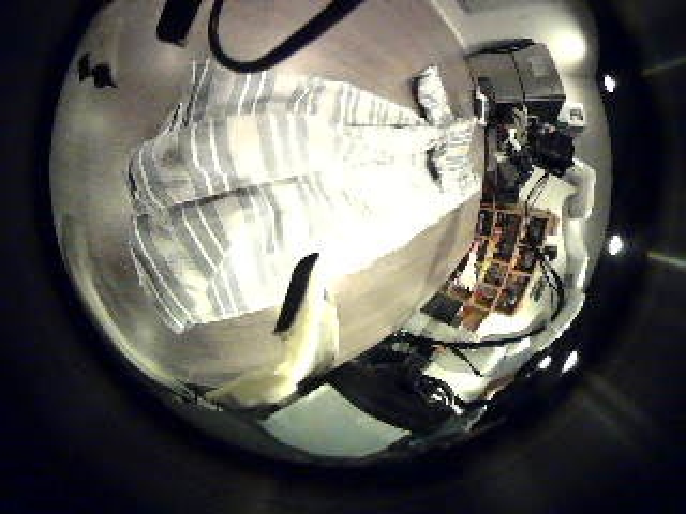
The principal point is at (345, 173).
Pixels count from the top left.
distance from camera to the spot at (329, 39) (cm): 18
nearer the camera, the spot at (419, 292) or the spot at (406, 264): spot at (406, 264)
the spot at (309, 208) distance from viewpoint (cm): 15
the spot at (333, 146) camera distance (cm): 14
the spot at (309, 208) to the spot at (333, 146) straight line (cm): 6
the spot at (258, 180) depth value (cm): 11
